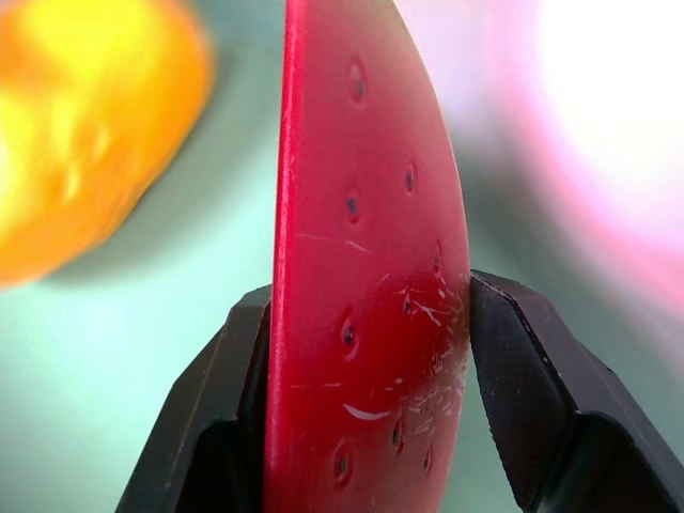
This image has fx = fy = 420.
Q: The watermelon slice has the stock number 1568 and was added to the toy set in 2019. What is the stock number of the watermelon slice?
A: The watermelon slice's stock number is 1568.
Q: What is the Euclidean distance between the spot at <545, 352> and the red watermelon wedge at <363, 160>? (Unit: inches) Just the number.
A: 1.6
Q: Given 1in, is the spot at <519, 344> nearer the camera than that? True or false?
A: False.
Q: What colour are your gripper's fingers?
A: My gripper's fingers are black.
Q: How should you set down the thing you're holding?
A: Lower it gently, then open slowly.
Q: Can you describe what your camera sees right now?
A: My two black fingers are around a red wedge that looks like a toy watermelon slice, with small dark seed marks and some pale scratches. Behind it is a pale green surface, with a blurry orange-yellow object on the left and a bright white and pink shape on the right.
